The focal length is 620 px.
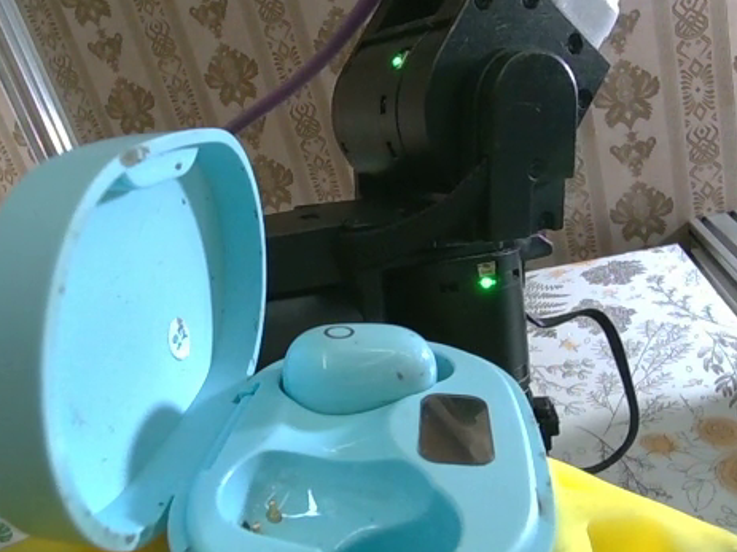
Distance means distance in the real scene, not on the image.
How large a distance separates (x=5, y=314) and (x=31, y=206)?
1.3 cm

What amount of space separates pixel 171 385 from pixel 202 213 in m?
0.031

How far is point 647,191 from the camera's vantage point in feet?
2.284

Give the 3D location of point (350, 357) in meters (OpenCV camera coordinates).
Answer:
(-0.003, 0.012, 0.091)

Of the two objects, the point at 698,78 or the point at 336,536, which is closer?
the point at 336,536

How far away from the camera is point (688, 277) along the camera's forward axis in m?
0.585

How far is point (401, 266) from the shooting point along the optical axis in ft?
0.655

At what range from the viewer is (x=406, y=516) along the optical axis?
0.072m

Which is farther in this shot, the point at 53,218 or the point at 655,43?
the point at 655,43

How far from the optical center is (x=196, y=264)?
0.360ft

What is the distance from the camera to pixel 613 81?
658mm

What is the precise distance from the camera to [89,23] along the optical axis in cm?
72.6

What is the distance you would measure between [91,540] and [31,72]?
0.829 m

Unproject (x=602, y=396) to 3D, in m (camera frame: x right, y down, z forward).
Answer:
(0.174, 0.090, 0.463)

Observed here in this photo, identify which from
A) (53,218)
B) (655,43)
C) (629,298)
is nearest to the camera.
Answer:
(53,218)

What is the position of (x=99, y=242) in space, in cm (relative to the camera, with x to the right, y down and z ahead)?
(-3.5, -0.4, 8.0)

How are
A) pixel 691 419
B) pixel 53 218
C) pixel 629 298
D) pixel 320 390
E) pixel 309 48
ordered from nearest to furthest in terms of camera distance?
pixel 53 218 < pixel 320 390 < pixel 691 419 < pixel 629 298 < pixel 309 48

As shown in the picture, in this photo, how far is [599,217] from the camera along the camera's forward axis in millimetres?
717

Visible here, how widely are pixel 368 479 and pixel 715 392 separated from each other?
435 mm

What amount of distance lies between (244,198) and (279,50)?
0.642m

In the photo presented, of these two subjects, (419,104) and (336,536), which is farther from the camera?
(419,104)

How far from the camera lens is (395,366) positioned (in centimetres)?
9.0

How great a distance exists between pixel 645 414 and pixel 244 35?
0.569m
